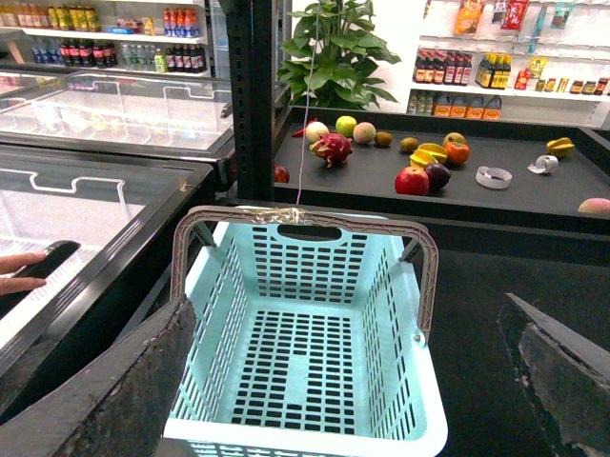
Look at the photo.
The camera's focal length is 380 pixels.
> How far is the fingertip position from the handle located at 295,216?
30.5 cm
